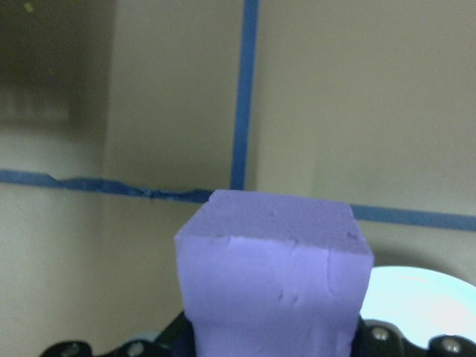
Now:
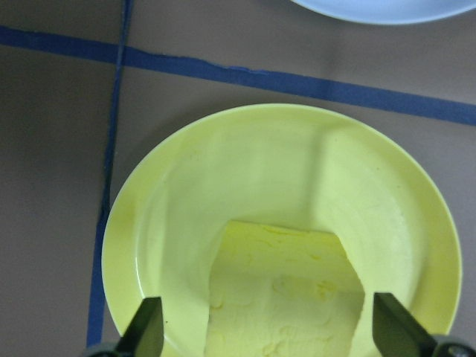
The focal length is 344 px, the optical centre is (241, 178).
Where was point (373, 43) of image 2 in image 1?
out of view
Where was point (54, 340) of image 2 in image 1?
out of view
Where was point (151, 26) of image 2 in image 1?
out of view
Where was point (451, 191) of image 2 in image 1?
out of view
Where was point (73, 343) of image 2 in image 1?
out of view
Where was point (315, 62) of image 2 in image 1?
out of view
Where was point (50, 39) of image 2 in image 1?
out of view
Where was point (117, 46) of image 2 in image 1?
out of view
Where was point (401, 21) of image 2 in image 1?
out of view
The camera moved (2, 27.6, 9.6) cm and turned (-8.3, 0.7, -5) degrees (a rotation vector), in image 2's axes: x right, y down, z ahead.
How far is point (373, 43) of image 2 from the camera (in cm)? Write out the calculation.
In image 1: out of view, so can't triangulate
Depth ≈ 17.3 cm
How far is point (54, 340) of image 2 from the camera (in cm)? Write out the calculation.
In image 1: out of view, so can't triangulate
Depth ≈ 23.1 cm
